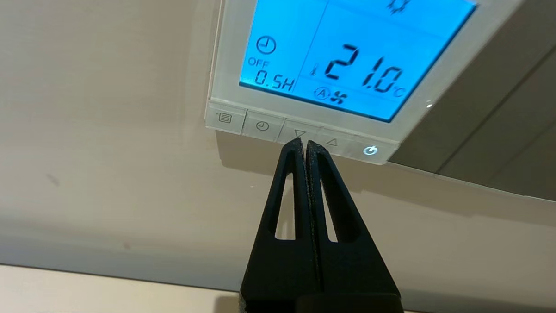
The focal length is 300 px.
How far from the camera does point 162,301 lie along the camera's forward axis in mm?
245

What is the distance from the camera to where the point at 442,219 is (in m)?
0.21

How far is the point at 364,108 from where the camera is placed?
0.12 metres

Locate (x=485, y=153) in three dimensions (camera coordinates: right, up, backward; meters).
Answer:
(0.101, 0.001, -0.144)

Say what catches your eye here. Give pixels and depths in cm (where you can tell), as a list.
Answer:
- up-arrow key (331, 142)
- panel (414, 108): 12.3 cm
- down-arrow key (299, 133): 13.5 cm

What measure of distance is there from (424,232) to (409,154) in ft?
0.37

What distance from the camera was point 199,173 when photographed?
0.604ft

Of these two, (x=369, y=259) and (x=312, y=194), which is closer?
(x=369, y=259)

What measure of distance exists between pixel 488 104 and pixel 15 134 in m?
0.24

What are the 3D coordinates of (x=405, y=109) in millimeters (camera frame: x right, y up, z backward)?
(53, 19, -123)

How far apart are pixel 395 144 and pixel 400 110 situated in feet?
0.06

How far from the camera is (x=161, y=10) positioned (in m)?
0.11

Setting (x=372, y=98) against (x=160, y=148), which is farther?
(x=160, y=148)

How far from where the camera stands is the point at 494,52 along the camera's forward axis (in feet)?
0.36

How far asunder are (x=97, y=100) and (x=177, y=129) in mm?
39

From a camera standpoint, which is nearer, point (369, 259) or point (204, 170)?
point (369, 259)

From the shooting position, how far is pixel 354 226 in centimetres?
8.8

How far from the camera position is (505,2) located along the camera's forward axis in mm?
92
